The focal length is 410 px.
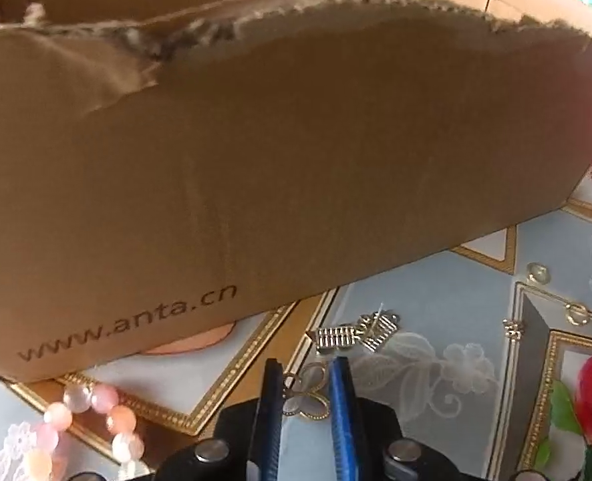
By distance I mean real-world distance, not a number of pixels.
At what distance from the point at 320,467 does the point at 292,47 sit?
0.376 ft

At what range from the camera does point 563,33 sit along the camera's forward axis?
9.7 cm

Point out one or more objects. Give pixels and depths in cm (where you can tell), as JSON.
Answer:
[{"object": "pink bead bracelet", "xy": [86, 426]}, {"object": "torn brown cardboard box", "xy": [193, 172], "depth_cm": 8.7}]

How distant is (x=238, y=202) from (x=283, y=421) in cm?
7.2

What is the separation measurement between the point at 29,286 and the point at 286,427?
0.088 m

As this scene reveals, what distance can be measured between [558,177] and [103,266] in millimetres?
200

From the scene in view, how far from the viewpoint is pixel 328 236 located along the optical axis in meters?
0.130

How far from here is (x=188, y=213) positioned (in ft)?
0.315

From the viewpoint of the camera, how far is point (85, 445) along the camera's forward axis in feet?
0.359

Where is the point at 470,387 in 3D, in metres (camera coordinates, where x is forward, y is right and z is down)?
(0.134, 0.064, 0.053)

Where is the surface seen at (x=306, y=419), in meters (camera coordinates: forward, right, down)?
(0.124, 0.003, 0.057)

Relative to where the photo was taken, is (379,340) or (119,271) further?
(379,340)

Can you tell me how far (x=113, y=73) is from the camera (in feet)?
0.203

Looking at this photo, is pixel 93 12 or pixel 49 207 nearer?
pixel 49 207

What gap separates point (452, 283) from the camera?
0.166m

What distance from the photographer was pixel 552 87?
117mm

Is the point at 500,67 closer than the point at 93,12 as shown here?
Yes

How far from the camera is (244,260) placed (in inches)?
4.73
